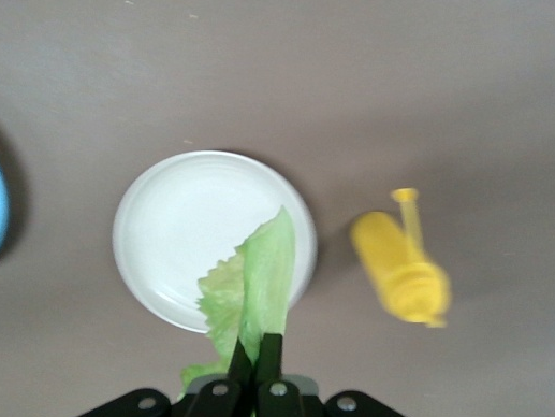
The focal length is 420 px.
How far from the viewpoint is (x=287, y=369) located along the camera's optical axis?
50.2cm

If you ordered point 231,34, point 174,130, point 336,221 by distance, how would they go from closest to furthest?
point 231,34 < point 174,130 < point 336,221

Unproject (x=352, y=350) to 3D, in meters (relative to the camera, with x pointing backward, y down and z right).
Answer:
(-0.494, 0.170, 0.090)

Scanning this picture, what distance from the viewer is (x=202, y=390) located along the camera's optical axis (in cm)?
11.8

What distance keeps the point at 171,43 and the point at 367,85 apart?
192 millimetres

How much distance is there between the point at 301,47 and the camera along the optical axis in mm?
394

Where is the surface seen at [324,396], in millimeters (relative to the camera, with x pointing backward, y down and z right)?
(-514, 233, 59)

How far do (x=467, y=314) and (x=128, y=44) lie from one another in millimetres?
466

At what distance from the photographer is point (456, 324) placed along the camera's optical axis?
18.98 inches

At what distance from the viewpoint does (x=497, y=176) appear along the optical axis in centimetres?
42.7

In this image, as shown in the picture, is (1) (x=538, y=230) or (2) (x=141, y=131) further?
(1) (x=538, y=230)

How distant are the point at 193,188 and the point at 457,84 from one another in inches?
11.17

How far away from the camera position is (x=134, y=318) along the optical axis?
48.0cm

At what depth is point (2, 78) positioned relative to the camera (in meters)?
0.405

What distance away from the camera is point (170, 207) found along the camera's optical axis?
43.6 centimetres

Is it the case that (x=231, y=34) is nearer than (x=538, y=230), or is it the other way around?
(x=231, y=34)

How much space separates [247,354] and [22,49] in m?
0.398

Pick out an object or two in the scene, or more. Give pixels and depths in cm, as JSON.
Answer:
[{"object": "ruffled green lettuce leaf", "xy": [257, 285], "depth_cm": 15.5}]
